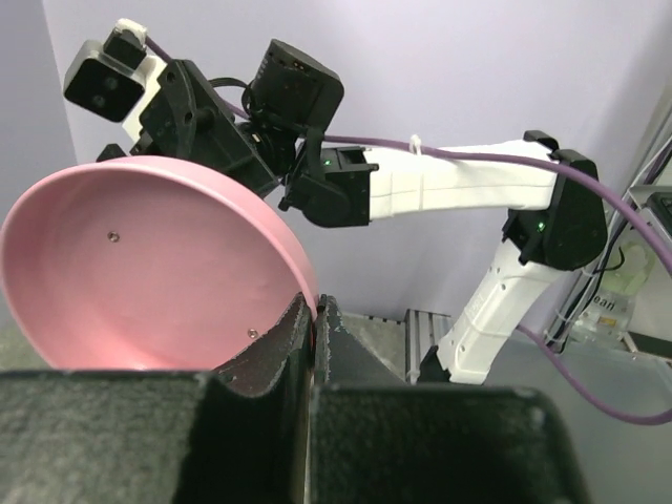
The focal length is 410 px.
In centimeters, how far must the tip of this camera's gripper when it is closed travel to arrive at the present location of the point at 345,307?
76.5

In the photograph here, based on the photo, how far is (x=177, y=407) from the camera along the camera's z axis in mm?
32

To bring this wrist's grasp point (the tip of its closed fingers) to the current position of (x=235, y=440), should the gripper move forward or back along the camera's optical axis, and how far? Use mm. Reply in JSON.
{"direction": "back", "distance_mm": 106}

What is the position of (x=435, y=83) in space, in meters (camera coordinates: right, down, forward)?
(0.163, -0.278, 0.664)

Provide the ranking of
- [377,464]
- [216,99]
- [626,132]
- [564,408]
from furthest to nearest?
[564,408] > [626,132] > [216,99] > [377,464]

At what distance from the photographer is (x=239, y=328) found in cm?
16.0

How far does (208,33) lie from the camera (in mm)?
665

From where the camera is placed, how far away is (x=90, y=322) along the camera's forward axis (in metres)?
0.16

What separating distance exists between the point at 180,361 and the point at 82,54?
0.24 meters

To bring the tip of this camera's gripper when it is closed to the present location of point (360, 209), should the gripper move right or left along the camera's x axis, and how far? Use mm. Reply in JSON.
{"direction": "right", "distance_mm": 30}

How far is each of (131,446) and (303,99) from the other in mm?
327

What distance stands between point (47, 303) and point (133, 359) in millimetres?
39

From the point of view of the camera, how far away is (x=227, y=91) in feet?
2.32

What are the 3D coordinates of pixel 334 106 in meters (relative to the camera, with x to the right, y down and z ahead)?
(0.000, -0.122, 0.338)

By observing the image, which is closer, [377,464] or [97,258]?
[377,464]

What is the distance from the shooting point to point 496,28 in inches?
24.17

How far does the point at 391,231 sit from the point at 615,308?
47.2cm

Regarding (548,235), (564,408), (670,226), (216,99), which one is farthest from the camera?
(564,408)

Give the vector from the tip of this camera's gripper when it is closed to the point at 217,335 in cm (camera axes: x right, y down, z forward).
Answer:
(-4.1, 1.4, 1.4)

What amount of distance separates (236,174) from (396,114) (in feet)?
1.65

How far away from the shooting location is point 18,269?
137 millimetres

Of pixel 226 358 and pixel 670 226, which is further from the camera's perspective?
pixel 670 226

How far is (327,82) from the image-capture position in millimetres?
322

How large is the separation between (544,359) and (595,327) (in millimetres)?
130

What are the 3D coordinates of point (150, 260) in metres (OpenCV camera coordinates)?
(-0.067, 0.002, 0.150)

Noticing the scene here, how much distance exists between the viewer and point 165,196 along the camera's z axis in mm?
134

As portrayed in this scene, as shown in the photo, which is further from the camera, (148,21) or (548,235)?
(148,21)
